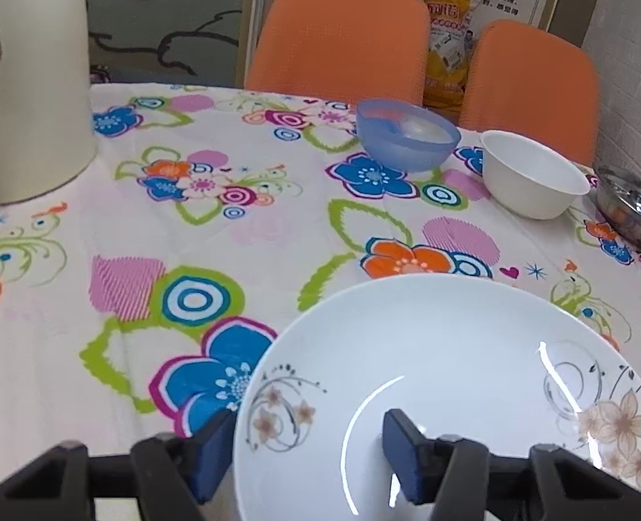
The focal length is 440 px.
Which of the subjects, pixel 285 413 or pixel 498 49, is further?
pixel 498 49

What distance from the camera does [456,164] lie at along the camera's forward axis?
43.6 centimetres

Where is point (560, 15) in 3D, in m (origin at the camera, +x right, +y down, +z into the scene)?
(0.777, -0.839, 1.128)

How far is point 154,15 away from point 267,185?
132.5cm

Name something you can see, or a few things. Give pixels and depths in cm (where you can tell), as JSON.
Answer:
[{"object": "cream thermos jug", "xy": [13, 66], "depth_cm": 22.3}, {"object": "blue bowl", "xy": [407, 133]}, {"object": "white bowl", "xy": [534, 173]}]

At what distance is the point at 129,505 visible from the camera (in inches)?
5.62

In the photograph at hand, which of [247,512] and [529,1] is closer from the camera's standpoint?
[247,512]

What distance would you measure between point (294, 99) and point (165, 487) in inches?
19.57

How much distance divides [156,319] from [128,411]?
0.058 meters

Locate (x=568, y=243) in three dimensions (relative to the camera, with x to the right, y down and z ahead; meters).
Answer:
(0.227, -0.021, 0.359)

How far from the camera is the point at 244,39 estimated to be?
1269 mm

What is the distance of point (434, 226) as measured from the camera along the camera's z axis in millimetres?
334

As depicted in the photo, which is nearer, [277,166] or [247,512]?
[247,512]

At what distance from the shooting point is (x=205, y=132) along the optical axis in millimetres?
406

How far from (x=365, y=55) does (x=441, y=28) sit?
46.0cm

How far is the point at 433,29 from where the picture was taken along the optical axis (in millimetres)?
1127

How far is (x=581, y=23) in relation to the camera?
3.689 ft

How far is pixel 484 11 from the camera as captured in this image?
1.172 metres
